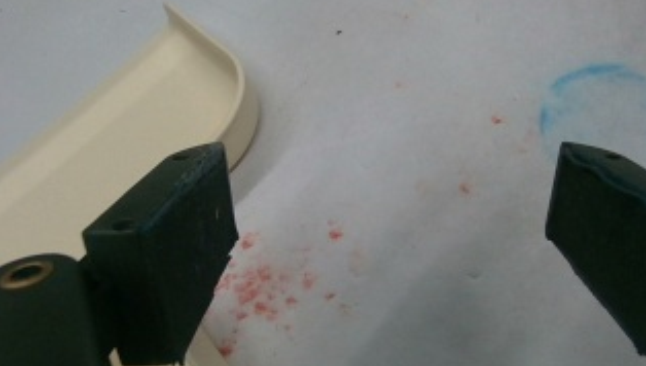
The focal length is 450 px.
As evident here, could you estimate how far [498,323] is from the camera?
0.396 feet

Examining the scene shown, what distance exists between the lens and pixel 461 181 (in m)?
0.146

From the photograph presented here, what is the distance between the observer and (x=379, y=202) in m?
0.153

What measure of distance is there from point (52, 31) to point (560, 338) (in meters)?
0.305

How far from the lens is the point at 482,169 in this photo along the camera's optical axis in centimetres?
14.6

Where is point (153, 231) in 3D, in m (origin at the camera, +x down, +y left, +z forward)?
(0.008, 0.028, 0.078)

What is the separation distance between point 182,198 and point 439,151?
3.76 inches

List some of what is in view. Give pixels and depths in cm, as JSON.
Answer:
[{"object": "dustpan handle", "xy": [66, 190], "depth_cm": 20.4}]

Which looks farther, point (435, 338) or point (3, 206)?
point (3, 206)

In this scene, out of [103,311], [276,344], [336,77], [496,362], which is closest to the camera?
[103,311]

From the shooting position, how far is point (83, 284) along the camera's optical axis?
0.245 ft

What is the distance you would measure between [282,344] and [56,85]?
0.645 feet

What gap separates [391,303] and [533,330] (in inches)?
1.63

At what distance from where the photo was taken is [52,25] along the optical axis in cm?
28.3

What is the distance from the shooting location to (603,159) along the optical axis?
0.268ft

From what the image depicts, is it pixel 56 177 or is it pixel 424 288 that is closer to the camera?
pixel 424 288

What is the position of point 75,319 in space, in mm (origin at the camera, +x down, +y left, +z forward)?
(19, 35, 66)

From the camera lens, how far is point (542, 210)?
132mm
